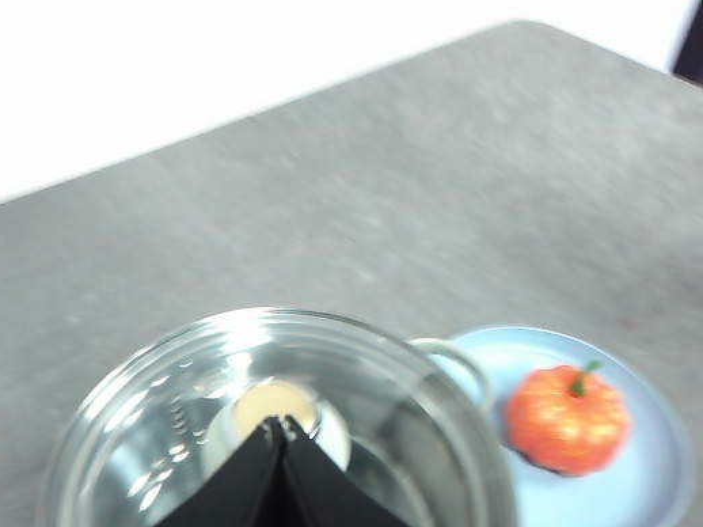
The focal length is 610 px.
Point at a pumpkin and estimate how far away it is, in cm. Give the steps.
Position in the image: (567, 417)
Endpoints: (538, 465), (596, 373)
Span in the image = sqrt((596 - 538)**2 + (465 - 373)**2) = 109 px
True span ~ 8.1 cm
Depth = focal length * true span / span in the image = 610 * 8.1 / 109 = 45.3 cm
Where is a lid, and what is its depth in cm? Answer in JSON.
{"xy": [175, 420], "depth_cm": 39.4}
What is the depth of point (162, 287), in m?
0.616
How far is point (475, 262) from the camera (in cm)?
62.7
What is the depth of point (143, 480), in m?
0.370
